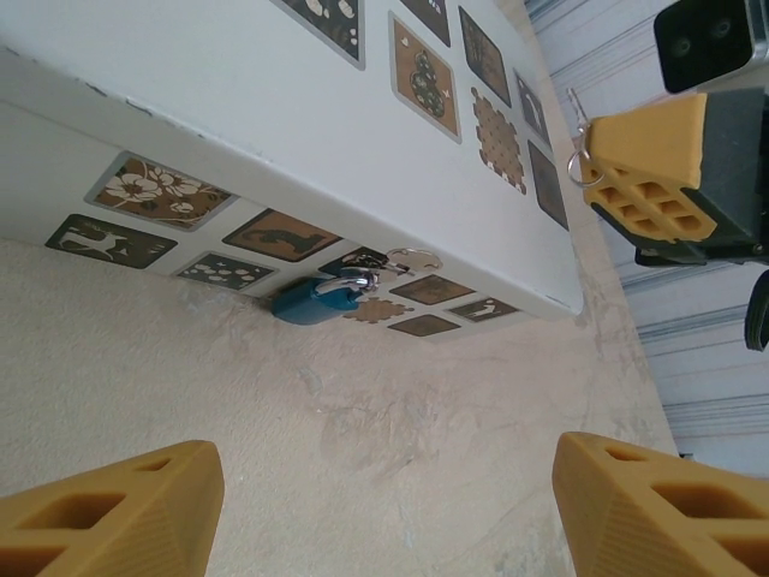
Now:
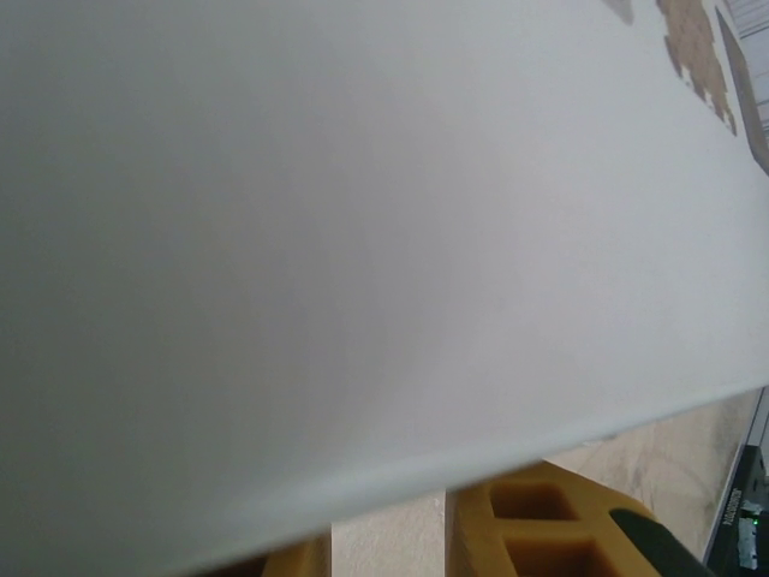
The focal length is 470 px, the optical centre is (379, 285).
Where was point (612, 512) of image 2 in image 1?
on the gripper
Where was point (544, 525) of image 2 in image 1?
on the gripper
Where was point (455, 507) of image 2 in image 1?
on the gripper
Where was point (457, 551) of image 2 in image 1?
on the gripper
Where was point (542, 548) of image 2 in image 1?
on the gripper
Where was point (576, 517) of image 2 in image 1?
on the gripper
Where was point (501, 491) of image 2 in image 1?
on the gripper
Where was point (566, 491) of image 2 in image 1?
on the gripper
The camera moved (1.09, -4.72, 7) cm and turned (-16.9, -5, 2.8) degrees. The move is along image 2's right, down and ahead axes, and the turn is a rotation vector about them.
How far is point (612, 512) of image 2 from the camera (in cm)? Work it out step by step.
In image 1: it moves with the camera, so can't triangulate
Estimated depth ≈ 6.2 cm
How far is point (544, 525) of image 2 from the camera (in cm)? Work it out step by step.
In image 1: it moves with the camera, so can't triangulate
Estimated depth ≈ 5.8 cm
